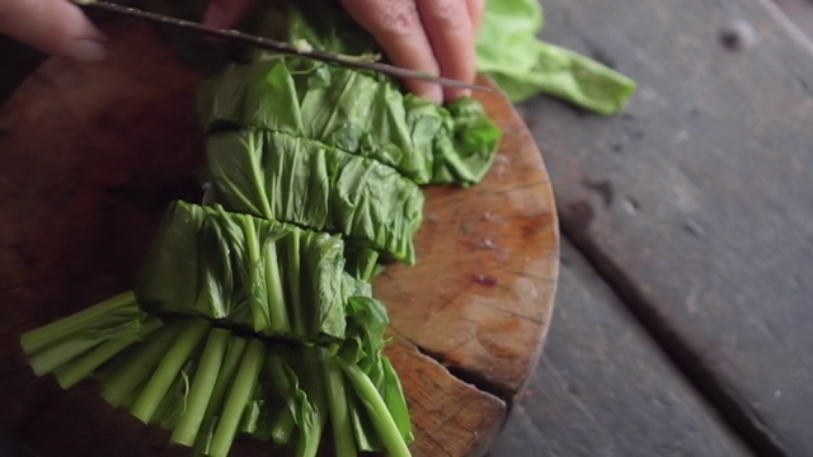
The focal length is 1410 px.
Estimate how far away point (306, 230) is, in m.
0.61
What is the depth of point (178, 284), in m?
0.59
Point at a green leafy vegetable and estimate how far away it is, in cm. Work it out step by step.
Pixel: (353, 118)
Edge pixels: (206, 83), (496, 149)
Size in pixels = sqrt((496 - 206)^2 + (149 - 83)^2) = 297 px
Physical size ≈ 13.5 cm
Depth = focal length * physical size / size in pixels = 1410 * 13.5 / 297 = 64.1 cm
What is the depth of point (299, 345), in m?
0.61
